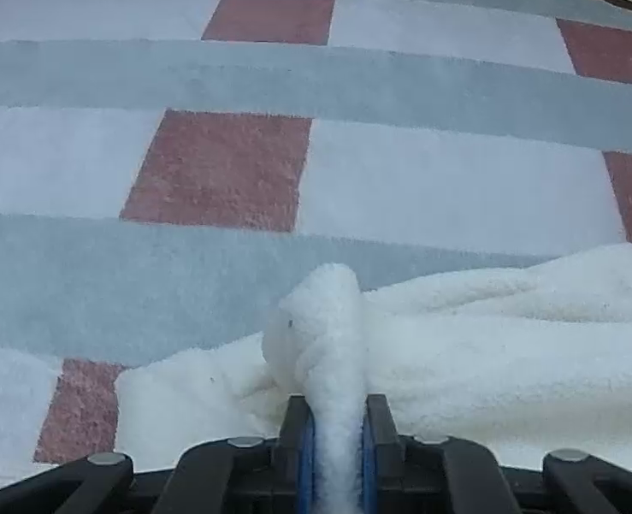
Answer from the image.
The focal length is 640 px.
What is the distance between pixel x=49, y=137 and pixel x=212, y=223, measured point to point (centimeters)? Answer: Roughly 10.2 centimeters.
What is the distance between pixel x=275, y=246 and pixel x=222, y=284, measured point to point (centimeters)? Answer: Roughly 2.5 centimeters.
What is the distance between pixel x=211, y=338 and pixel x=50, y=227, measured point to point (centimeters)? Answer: Roughly 8.8 centimeters.
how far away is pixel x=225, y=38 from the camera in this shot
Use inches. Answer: Roughly 13.1 inches.
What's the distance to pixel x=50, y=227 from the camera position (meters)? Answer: Roughly 0.244 meters.
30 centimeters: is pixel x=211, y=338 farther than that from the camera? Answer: No.
